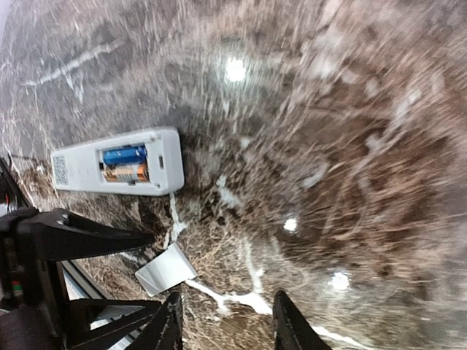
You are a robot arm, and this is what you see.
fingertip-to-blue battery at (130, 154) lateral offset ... left 5.6 centimetres
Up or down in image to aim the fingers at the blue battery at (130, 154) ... up
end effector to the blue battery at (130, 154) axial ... 6.6 centimetres
